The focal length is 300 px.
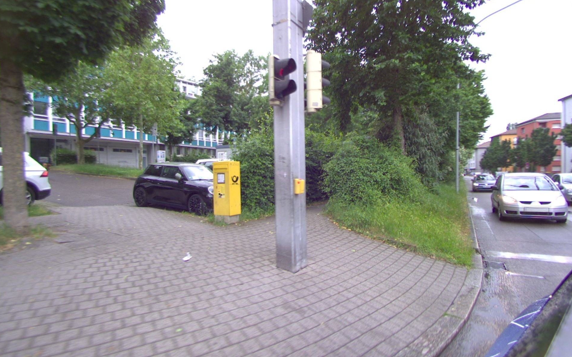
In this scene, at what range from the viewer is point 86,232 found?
5.48 meters

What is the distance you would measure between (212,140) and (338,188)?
4880 centimetres

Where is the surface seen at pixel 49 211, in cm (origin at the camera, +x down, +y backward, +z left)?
(81, -748, 602)

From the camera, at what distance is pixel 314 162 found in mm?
9831

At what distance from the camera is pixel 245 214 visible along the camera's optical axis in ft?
23.7

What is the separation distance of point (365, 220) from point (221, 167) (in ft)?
11.1

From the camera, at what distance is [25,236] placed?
463 centimetres

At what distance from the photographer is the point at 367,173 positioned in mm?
7809

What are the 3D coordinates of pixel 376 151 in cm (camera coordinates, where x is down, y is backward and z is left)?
(-76, -856, -259)

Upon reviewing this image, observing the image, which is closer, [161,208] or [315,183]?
[161,208]

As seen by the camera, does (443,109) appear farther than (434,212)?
Yes

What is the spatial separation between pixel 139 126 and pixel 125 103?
184 centimetres

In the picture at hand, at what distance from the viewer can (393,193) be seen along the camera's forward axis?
24.7ft

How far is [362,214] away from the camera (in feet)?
21.5

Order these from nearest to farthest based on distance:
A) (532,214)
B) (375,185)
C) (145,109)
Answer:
(375,185) < (532,214) < (145,109)

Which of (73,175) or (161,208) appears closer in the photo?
(161,208)

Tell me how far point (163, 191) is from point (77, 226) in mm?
3037

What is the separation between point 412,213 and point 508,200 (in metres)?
5.07

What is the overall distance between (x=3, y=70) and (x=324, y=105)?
197 inches

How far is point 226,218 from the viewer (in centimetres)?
672

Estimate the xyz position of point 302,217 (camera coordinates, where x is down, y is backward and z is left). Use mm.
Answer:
(932, -7403, -416)

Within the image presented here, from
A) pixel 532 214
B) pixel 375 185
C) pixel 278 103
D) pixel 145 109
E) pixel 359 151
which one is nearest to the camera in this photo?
pixel 278 103

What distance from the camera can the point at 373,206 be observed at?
7092 mm
